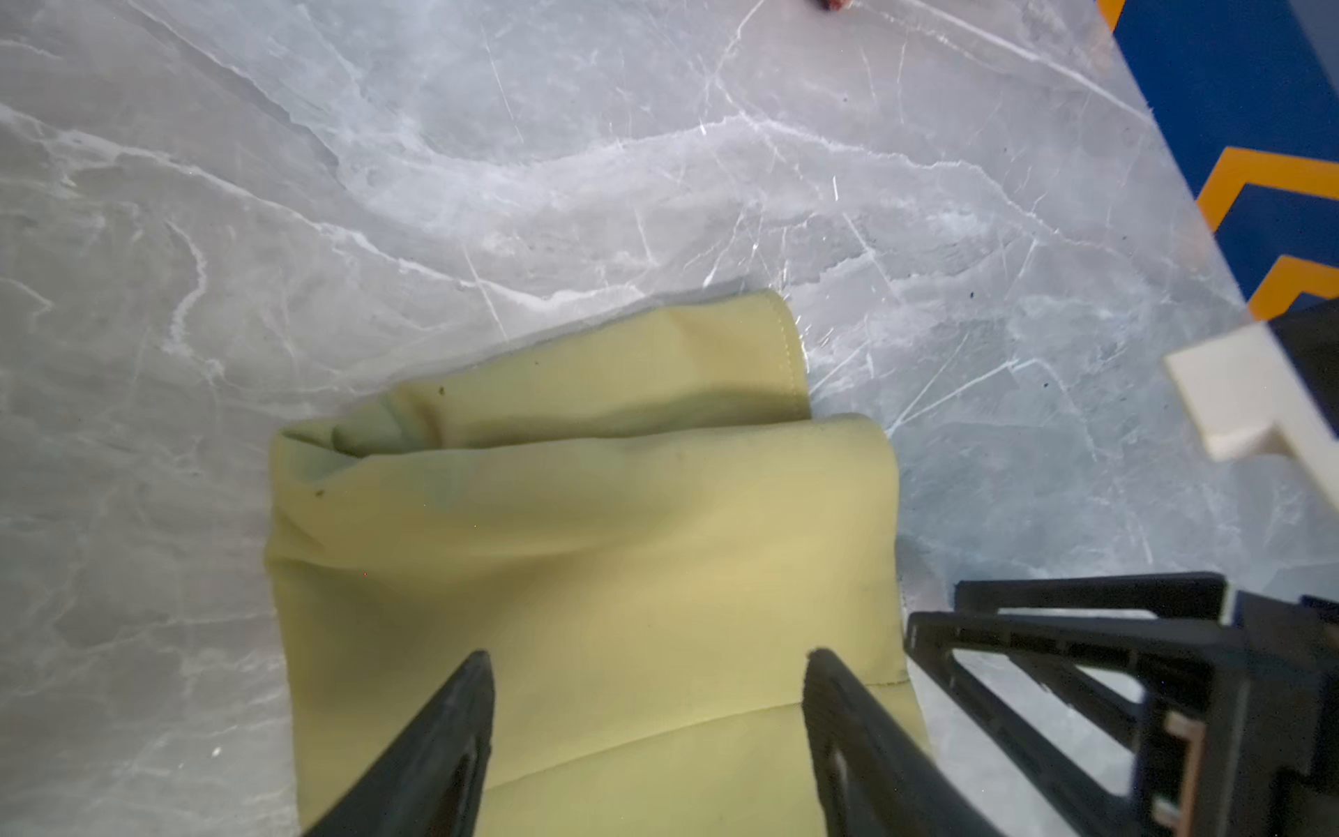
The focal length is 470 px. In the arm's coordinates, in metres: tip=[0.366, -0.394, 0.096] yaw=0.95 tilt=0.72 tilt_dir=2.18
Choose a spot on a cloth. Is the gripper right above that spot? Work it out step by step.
Cloth: pixel (597, 507)
Spot straight below the gripper: (593, 618)
Error right in the picture ≈ -0.001 m
Error up in the picture ≈ 0.034 m
Picture right, in the arm's axes = (cos(yaw), sin(yaw)) = (cos(0.95), sin(0.95)) = (0.582, 0.813)
Picture up, in the arm's axes = (-sin(yaw), cos(yaw)) = (-0.813, 0.582)
Move = error right · picture right + error up · picture up = -0.001 · (0.582, 0.813) + 0.034 · (-0.813, 0.582) = (-0.028, 0.019) m
Goal = tip + move = (0.366, -0.394) + (-0.028, 0.019) = (0.338, -0.375) m
Length of the move = √((-0.028)² + 0.019²) = 0.034 m
Lined up (within 0.02 m)? 0.034 ≥ 0.02, so no
